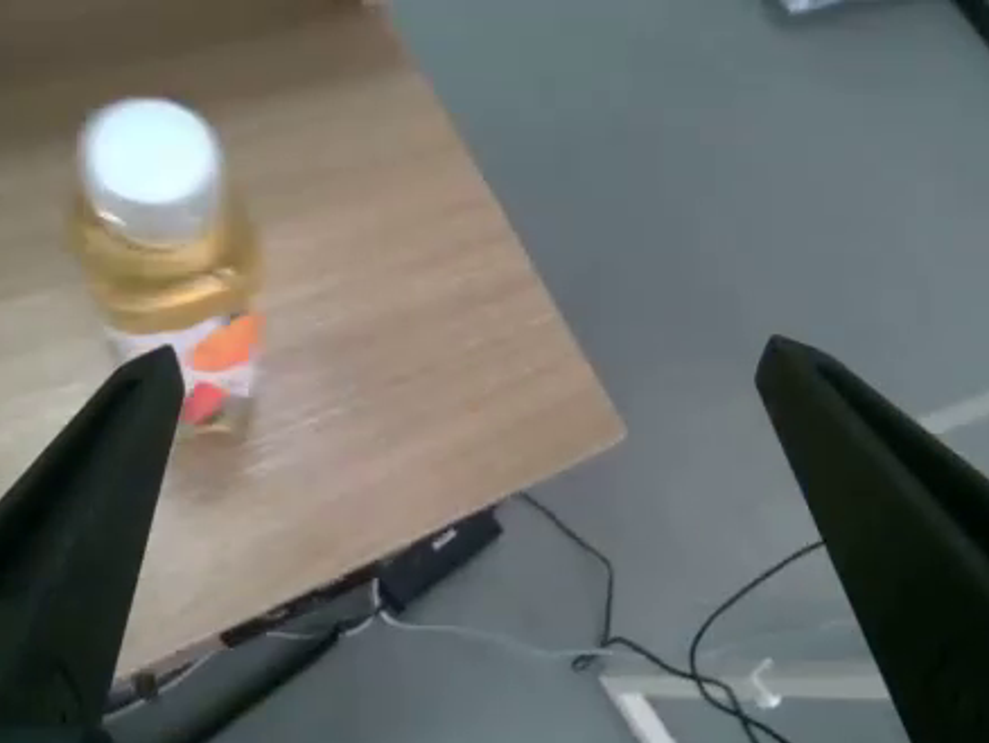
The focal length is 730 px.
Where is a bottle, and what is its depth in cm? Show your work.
Location: (177, 308)
Edge pixels: (95, 299), (254, 234)
Size in the image = √((254 - 95)² + (299 - 234)²) = 172 px
Real size ≈ 5.7 cm
Distance from the camera = focal length · real size / size in the image = 730 · 5.7 / 172 = 24.2 cm
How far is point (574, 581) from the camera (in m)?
1.113
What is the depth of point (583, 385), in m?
0.423
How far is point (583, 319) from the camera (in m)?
1.230
